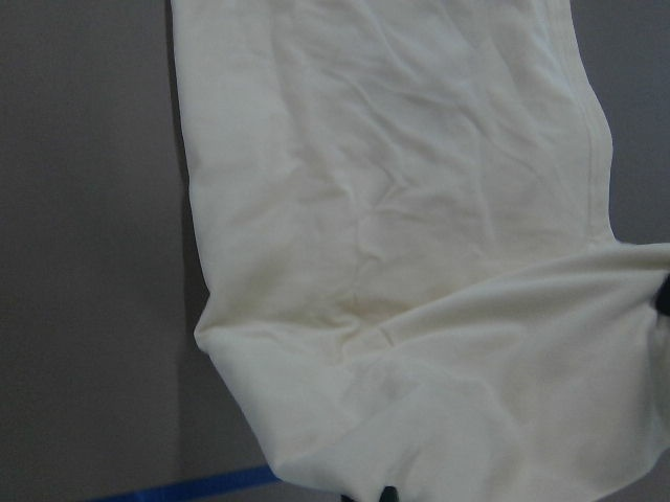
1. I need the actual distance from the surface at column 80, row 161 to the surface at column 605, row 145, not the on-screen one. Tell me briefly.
Somewhere around 0.361 m.
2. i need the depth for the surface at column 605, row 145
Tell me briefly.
Looks like 0.372 m.
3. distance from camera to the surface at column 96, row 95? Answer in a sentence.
The depth is 0.254 m.
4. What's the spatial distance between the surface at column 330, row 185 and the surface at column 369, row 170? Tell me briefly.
approx 0.029 m
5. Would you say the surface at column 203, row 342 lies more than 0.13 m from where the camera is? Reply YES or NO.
YES
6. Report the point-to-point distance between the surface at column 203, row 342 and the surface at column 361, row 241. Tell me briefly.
About 0.110 m, straight-line.
